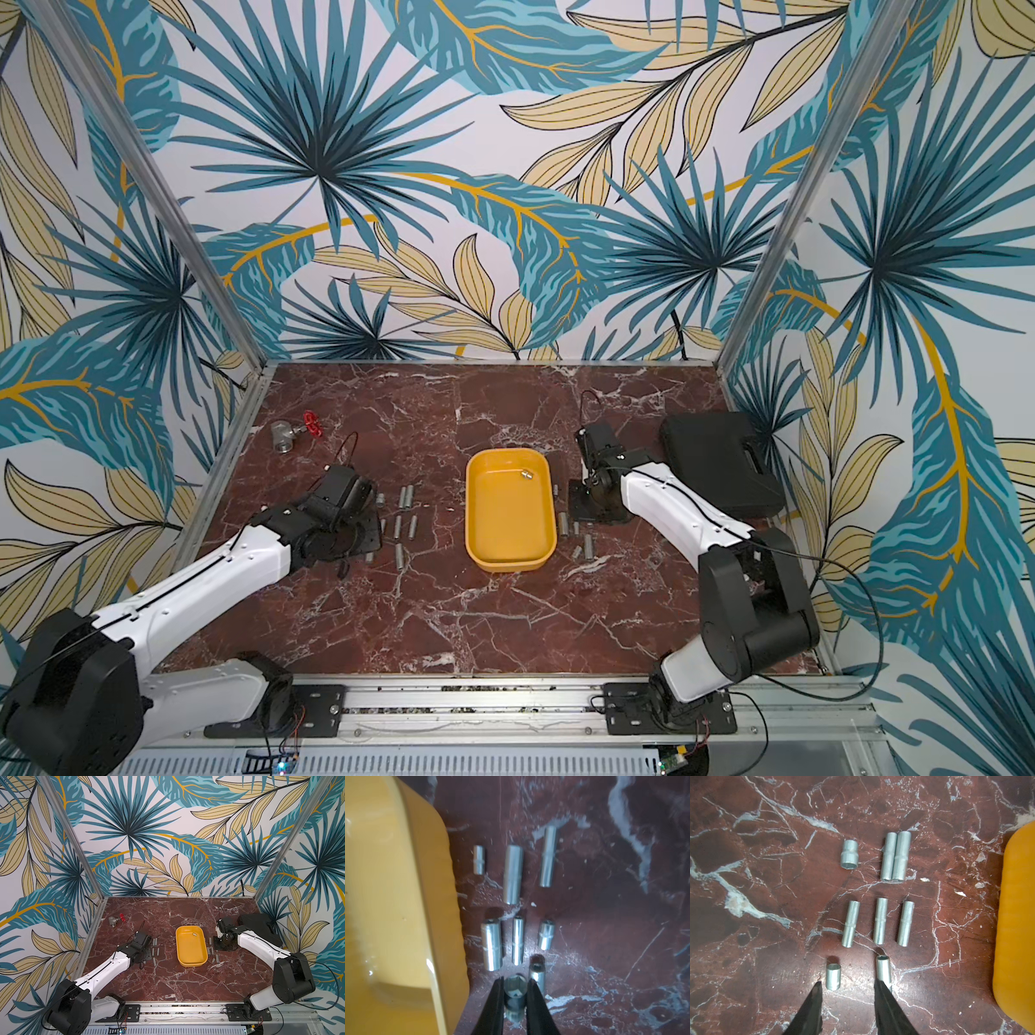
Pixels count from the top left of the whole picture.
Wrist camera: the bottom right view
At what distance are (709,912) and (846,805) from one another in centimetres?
17.2

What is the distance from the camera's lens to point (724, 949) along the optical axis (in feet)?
0.431

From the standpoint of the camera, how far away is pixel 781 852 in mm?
141

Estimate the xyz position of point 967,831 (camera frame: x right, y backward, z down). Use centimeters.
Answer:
(12.6, -18.8, -8.4)

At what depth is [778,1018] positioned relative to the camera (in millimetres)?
144

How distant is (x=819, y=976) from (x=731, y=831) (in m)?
0.163

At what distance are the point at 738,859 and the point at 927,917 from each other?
0.694 feet

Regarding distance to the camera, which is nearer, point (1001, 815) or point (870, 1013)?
point (870, 1013)

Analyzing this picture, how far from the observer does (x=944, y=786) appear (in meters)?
0.180

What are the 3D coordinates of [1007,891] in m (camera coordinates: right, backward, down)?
(0.165, -0.182, -0.015)

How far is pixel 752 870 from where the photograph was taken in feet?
0.445

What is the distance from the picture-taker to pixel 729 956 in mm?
132

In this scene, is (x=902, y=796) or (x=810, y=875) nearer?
(x=810, y=875)

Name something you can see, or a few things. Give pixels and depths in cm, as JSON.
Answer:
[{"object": "short socket", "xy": [833, 976], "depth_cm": 14.2}]

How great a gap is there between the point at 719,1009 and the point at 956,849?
1.002ft

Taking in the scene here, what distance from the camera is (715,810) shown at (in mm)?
127

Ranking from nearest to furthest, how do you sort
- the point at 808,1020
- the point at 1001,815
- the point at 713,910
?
the point at 808,1020 < the point at 713,910 < the point at 1001,815

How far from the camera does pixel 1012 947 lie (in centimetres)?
17.3
